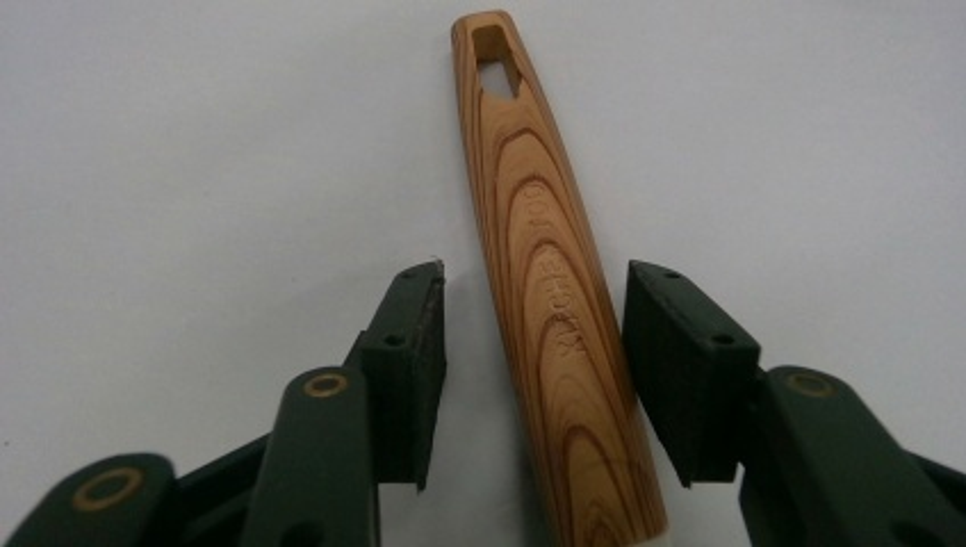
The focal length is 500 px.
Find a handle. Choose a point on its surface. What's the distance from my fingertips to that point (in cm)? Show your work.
Where the fingertips would meet: pixel (528, 301), depth ≈ 11.2 cm
Handle: pixel (547, 263), depth ≈ 9.8 cm
Forward = object depth − fingertip depth = 9.8 − 11.2 = -1.4 cm
Right of the fingertips ≈ 0.3 cm
Down from the fingertips ≈ -0.8 cm
Straight-line distance = √(forward² + right² + down²) = √((-1.4)² + 0.3² + (-0.8)²) = 1.6 cm
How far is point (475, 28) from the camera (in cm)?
11.7
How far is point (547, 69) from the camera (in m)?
0.127
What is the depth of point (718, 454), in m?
0.070
